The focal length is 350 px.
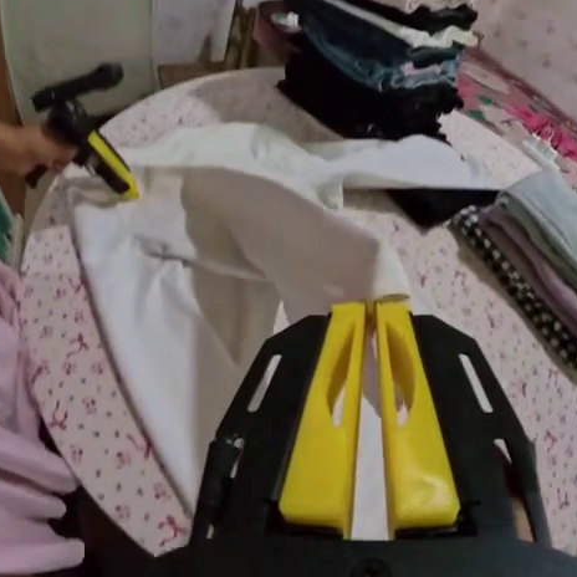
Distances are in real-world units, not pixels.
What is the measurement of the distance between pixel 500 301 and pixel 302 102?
2.475ft

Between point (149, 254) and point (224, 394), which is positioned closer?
point (224, 394)

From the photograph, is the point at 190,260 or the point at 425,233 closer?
the point at 190,260

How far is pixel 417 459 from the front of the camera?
2.47 inches

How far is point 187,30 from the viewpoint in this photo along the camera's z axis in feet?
6.536

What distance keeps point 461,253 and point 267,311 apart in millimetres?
438

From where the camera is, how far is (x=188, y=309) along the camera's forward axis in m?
0.505

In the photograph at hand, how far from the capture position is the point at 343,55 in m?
0.765

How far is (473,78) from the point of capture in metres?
1.933

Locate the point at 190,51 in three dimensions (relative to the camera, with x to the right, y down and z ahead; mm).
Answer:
(-753, -1643, 2135)

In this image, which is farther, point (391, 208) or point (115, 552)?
point (391, 208)

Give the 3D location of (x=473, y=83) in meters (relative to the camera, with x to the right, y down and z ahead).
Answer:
(1.128, -1.359, 1.830)

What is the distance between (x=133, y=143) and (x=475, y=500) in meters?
0.902

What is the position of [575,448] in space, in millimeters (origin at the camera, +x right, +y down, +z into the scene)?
(491, 282, 430)

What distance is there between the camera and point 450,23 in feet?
2.023

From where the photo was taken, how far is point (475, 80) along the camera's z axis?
193.1 centimetres

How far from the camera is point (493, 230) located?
2.070 ft

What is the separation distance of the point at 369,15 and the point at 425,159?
1.182ft

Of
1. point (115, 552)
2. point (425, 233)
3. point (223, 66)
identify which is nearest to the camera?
point (115, 552)

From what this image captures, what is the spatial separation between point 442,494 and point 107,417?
46.7 centimetres

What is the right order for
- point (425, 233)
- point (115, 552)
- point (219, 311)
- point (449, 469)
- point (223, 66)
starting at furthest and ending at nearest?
point (223, 66)
point (425, 233)
point (219, 311)
point (115, 552)
point (449, 469)

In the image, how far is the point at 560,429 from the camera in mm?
451

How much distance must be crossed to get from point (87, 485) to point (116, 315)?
0.770ft
